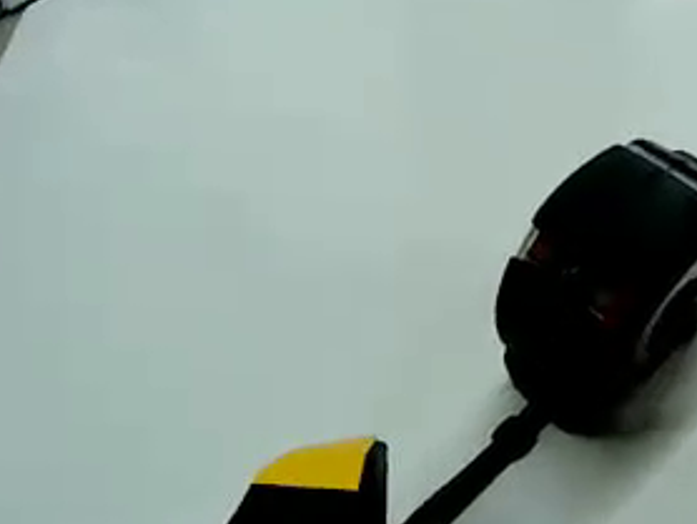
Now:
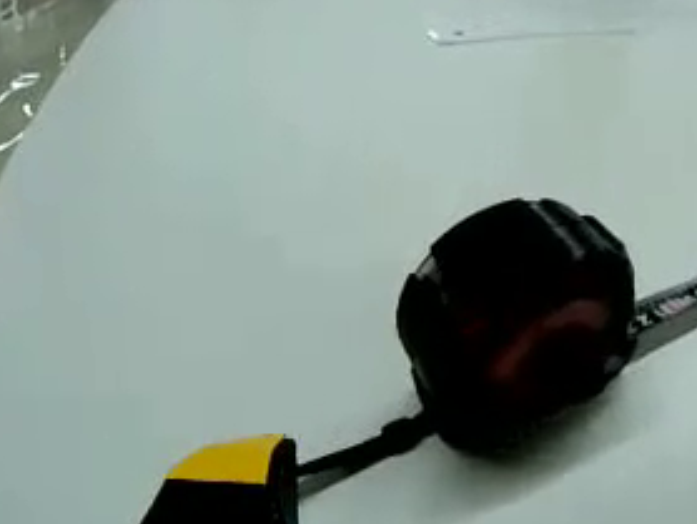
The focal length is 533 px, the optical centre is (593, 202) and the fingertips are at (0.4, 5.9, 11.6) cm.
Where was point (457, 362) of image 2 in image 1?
[589, 344]
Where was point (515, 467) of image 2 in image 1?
[635, 442]
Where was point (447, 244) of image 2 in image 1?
[551, 212]
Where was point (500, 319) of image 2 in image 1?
[638, 286]
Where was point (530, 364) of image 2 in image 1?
[659, 327]
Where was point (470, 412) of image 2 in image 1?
[592, 393]
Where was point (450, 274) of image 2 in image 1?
[559, 247]
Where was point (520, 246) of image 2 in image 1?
[640, 200]
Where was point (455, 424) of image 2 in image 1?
[574, 413]
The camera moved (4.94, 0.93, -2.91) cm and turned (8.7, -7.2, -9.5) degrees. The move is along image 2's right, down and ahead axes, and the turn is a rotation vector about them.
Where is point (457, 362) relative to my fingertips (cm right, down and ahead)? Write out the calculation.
Match in image 1: (589, 344)
Lens distortion: small
Without the rotation = (589, 344) rotated by (-8.7, 7.2, 9.5) degrees = (626, 439)
Disparity in x = 626 - 457 = 169 px
Pixels from centre = 626 - 593 = 33 px
Depth = (focal length * move right - pixels from centre * move ahead) / disparity = (533 * 4.94 - 33 * (-2.91)) / 169 = (2633.02 - (-96.03)) / 169 = 2729.05 / 169 = 16.1 cm
Right of the camera ≈ -4.4 cm
Down from the camera ≈ 5.1 cm
From the fingertips = (right, down, depth) - fingertips = (-4.4, 5.1, 16.1) - (0.4, 5.9, 11.6) = (-4.8, -0.8, 4.5) cm
Would closing now pinch that exact spot? no
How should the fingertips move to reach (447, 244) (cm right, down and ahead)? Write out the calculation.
Match in image 1: (551, 212)
Lens distortion: small
Without the rotation = (551, 212) rotated by (-8.7, 7.2, 9.5) degrees = (610, 292)
Disparity in x = 610 - 447 = 163 px
Pixels from centre = 610 - 593 = 17 px
Depth = (focal length * move right - pixels from centre * move ahead) / disparity = (533 * 4.94 - 17 * (-2.91)) / 163 = (2633.02 - (-49.47)) / 163 = 2682.49 / 163 = 16.5 cm
Right of the camera = (x - centre x) * depth / focal length = (447 - 593) * 16.5 / 533 = -4.5 cm
Down from the camera = (y - centre y) * depth / focal length = (244 - 202) * 16.5 / 533 = 1.3 cm
From the fingertips = (right, down, depth) - fingertips = (-4.5, 1.3, 16.5) - (0.4, 5.9, 11.6) = (-4.9, -4.6, 4.9) cm
Would closing now pinch that exact spot? no
